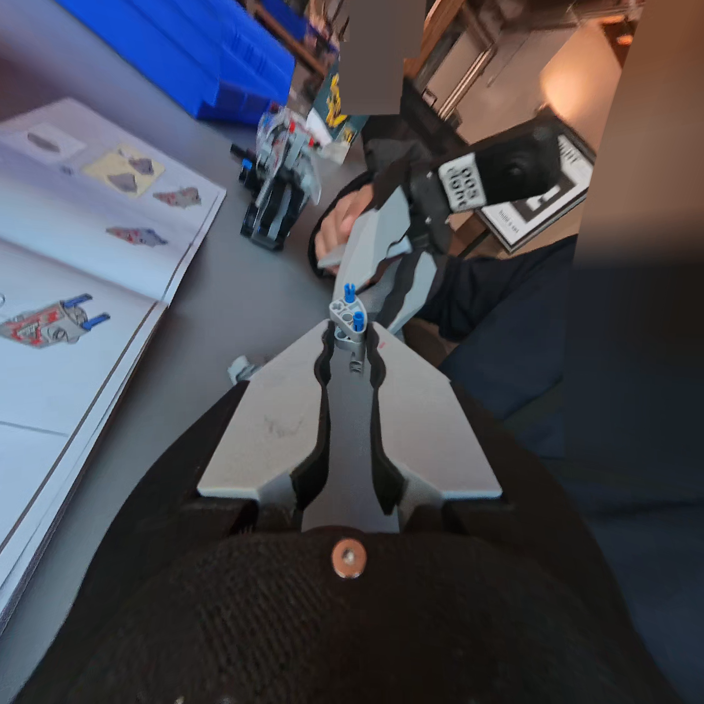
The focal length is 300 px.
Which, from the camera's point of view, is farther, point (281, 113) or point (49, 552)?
point (281, 113)

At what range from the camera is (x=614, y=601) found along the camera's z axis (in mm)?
49

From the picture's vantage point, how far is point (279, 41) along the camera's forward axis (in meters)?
2.027

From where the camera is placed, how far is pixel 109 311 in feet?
0.463

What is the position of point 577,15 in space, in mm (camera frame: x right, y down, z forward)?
(2825, -4207, 3698)

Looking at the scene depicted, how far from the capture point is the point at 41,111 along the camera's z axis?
0.218m

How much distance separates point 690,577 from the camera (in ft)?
0.548

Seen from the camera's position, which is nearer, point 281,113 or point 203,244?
point 203,244

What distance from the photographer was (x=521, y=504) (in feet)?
0.201

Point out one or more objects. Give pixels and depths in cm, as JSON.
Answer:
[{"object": "open instruction booklet", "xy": [95, 266], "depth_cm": 16.4}, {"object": "small grey lego sub-assembly", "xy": [348, 310], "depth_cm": 13.9}, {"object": "grey table", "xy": [236, 297], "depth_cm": 22.9}]

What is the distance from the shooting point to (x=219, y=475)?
0.067 m

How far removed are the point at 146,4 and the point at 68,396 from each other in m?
0.431

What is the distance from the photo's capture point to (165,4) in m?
0.300

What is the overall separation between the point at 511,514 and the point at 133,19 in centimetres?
53.6

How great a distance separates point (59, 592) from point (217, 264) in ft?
0.671

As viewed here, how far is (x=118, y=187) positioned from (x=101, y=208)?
0.151 feet

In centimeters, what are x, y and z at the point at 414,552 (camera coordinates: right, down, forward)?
(1.1, 3.4, 5.1)

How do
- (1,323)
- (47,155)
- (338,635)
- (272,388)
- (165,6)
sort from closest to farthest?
(338,635) < (272,388) < (1,323) < (47,155) < (165,6)
